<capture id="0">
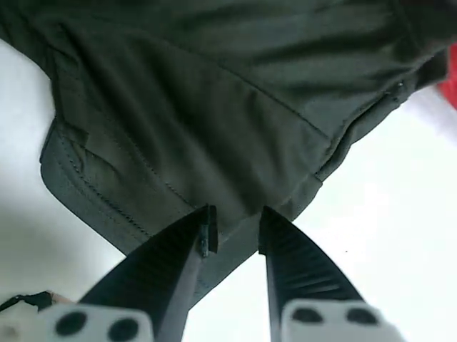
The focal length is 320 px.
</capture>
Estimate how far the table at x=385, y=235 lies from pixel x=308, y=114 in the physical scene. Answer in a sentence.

I get 93 millimeters.

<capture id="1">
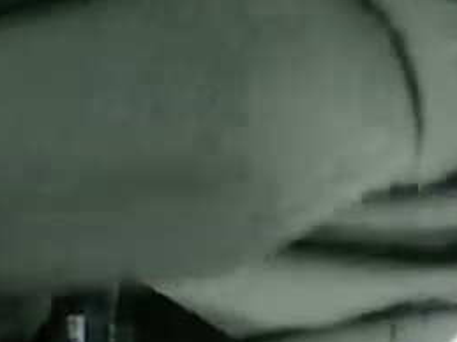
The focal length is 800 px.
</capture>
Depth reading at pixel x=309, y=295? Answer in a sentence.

The depth is 148 millimeters.

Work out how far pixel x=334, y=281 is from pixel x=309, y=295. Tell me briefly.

Straight line: 5 millimeters.

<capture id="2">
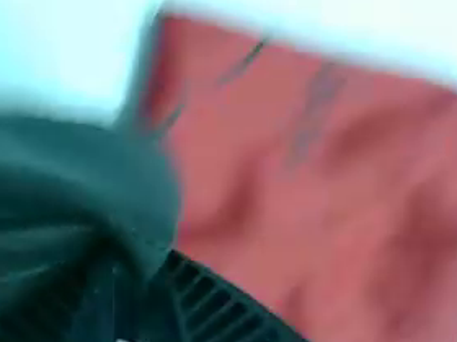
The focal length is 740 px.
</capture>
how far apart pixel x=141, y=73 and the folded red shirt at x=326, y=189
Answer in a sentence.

It's about 90 millimeters.

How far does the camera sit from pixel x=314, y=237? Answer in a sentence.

The depth is 304 millimeters.

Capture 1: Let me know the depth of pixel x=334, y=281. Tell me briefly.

Somewhere near 148 millimeters.

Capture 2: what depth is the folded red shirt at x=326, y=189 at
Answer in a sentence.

It's about 309 millimeters away.

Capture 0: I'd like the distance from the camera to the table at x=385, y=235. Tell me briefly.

188 millimeters or so.

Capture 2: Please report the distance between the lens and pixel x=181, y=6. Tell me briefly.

Roughly 308 millimeters from the viewpoint.

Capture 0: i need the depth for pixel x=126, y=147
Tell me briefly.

Close to 154 millimeters.

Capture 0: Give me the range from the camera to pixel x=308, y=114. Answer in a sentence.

I'd estimate 150 millimeters.

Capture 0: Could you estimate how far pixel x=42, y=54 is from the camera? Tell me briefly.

About 141 millimeters from the camera.

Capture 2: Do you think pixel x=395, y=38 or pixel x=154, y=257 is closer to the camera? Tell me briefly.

Going with pixel x=154, y=257.

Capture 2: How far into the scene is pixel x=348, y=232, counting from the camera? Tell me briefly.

Looks like 310 millimeters.

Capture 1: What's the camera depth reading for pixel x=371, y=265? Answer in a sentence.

Its depth is about 149 millimeters.

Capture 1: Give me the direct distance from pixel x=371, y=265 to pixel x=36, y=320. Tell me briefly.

Somewhere around 62 millimeters.

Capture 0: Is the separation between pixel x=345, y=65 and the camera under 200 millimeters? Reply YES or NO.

YES

